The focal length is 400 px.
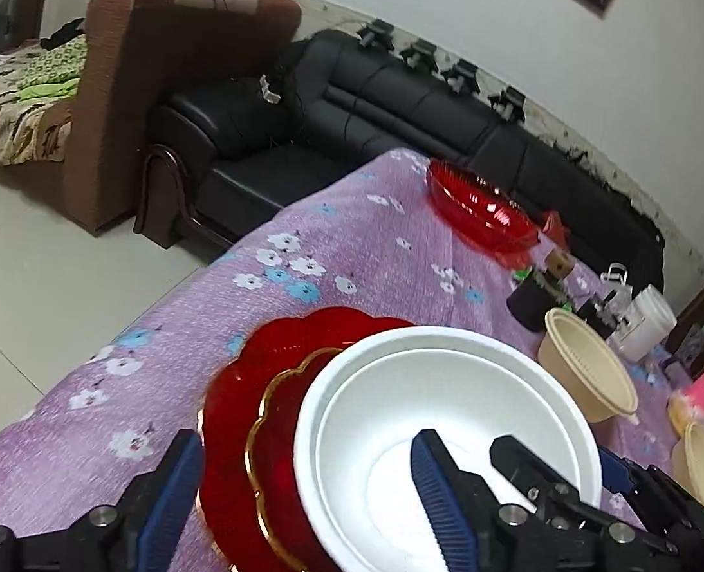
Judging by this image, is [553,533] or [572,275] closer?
[553,533]

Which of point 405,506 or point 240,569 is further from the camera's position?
point 405,506

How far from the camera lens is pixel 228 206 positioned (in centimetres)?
113.6

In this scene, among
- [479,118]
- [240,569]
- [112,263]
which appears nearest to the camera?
[240,569]

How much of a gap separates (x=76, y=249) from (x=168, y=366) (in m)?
1.269

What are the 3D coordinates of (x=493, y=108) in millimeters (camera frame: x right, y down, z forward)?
(583, -728, 1426)

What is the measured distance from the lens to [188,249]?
1370 millimetres

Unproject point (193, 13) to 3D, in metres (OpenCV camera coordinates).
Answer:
(-0.437, -0.841, 0.913)

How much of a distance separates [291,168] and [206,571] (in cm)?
126.4

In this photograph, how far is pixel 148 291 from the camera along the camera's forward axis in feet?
3.796

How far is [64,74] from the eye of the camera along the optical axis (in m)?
1.164

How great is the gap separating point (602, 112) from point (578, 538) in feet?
6.007

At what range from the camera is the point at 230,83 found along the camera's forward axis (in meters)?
1.280

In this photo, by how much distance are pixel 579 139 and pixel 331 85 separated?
3.491 ft

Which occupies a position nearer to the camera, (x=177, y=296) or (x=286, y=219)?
(x=177, y=296)

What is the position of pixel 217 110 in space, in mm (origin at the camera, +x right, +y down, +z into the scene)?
(-407, -568, 1116)

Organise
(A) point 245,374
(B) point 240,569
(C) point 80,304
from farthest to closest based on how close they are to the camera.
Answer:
(C) point 80,304 > (A) point 245,374 > (B) point 240,569

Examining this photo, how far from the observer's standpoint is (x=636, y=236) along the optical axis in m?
1.350

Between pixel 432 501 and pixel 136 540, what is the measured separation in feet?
0.243

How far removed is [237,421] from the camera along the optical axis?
6.58 inches

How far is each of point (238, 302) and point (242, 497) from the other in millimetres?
142

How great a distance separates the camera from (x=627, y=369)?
504 millimetres

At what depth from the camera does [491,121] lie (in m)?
1.367
